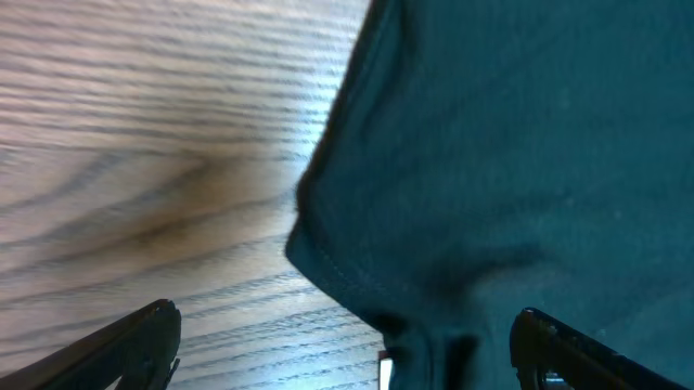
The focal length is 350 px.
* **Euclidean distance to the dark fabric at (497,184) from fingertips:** 9.4 cm
